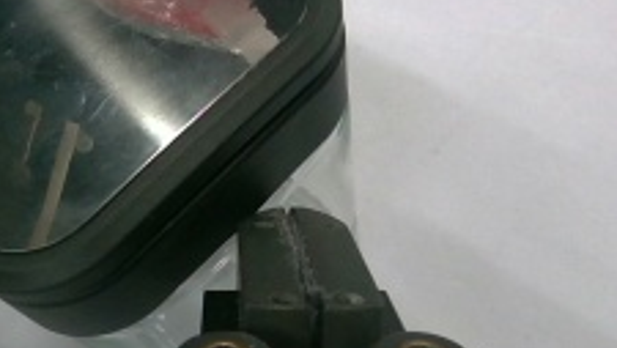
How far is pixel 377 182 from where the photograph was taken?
18.1 centimetres

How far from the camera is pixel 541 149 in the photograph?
18.1cm

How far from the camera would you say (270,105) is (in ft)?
0.335

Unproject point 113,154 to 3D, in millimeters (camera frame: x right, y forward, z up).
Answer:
(-31, 93, 3)

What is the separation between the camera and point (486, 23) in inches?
8.32

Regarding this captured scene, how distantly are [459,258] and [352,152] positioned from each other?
0.047m

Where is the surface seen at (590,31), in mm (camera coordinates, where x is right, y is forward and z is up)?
(88, 203, 44)

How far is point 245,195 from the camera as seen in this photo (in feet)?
0.326

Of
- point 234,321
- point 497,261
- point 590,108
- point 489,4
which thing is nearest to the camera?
point 234,321

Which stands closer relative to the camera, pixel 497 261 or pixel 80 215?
pixel 80 215

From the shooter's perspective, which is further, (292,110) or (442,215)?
(442,215)

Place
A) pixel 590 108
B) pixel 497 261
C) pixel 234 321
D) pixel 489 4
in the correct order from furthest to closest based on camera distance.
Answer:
pixel 489 4 → pixel 590 108 → pixel 497 261 → pixel 234 321

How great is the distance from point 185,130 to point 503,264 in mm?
102

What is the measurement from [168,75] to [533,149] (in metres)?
0.120

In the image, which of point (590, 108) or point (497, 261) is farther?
point (590, 108)

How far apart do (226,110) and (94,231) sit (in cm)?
3.1

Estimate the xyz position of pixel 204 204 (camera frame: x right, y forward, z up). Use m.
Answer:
(-0.017, 0.093, -0.005)

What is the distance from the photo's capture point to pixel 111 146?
9.2 centimetres

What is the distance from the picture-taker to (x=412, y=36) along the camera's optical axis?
212 mm

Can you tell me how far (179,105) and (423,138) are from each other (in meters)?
0.107

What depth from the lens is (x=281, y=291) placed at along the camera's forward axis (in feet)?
0.262

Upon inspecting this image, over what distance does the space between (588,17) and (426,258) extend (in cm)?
10.1

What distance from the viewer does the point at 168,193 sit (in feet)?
0.324
